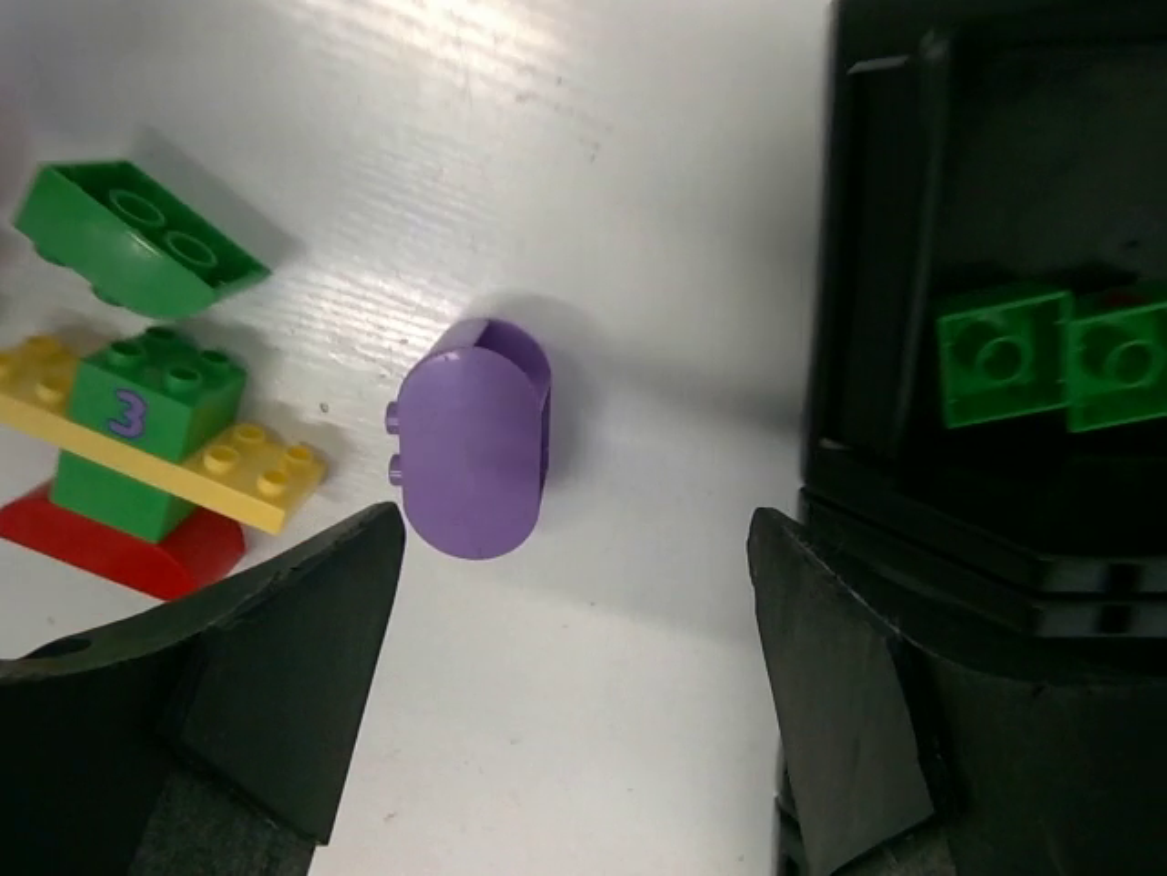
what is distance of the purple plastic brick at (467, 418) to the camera around 7.4 in
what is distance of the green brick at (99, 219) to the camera around 6.8 in
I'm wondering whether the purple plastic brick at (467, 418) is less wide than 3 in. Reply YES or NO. YES
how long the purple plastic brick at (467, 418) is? around 2.6 in
